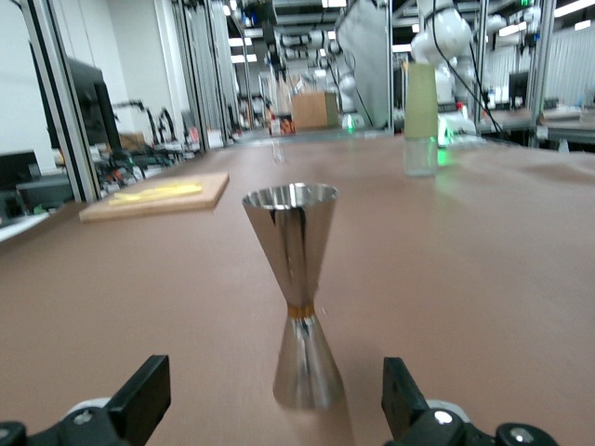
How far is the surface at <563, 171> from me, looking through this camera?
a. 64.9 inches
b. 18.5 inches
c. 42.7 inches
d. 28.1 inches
d
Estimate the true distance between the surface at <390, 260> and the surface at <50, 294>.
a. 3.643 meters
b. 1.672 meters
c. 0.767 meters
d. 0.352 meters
d
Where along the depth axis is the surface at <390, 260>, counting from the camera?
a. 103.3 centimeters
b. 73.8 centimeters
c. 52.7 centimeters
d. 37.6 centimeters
d
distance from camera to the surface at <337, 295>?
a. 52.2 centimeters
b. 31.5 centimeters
b
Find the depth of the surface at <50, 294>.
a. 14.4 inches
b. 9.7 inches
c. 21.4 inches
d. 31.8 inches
a
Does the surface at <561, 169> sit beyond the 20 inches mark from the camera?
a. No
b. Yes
b
